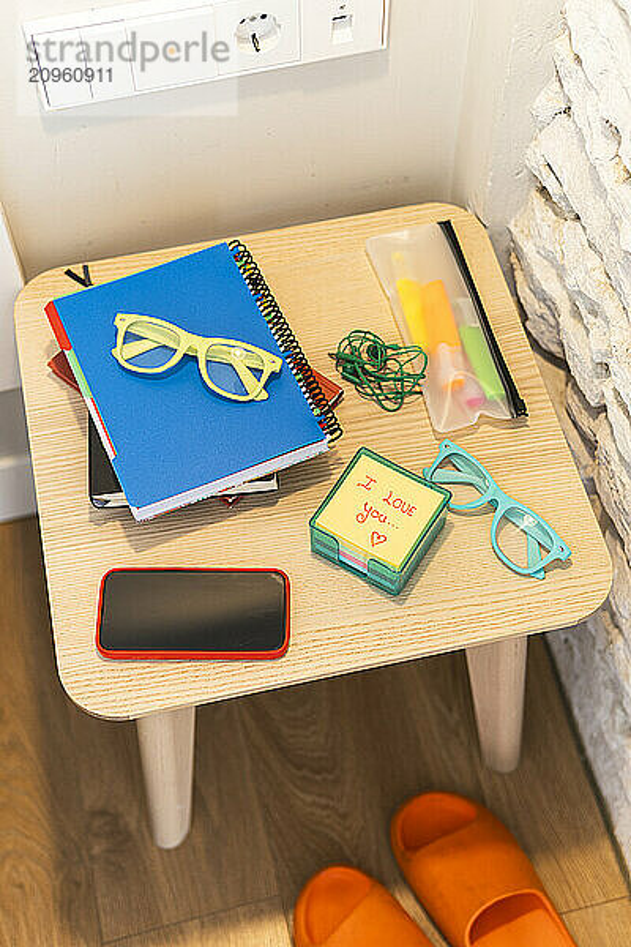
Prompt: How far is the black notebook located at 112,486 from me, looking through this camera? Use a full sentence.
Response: The camera sees the black notebook located at 112,486 at a depth of 140.3 cm.

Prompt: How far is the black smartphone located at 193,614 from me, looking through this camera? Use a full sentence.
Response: The camera sees the black smartphone located at 193,614 at a depth of 136.6 cm.

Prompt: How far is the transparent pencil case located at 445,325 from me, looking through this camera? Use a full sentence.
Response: The camera sees the transparent pencil case located at 445,325 at a depth of 150.0 cm.

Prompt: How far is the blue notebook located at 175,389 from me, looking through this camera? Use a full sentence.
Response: The camera sees the blue notebook located at 175,389 at a depth of 140.9 cm.

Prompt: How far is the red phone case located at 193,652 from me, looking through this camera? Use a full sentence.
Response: The camera sees the red phone case located at 193,652 at a depth of 134.9 cm.

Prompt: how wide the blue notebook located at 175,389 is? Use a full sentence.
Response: The width of the blue notebook located at 175,389 is 19.1 cm.

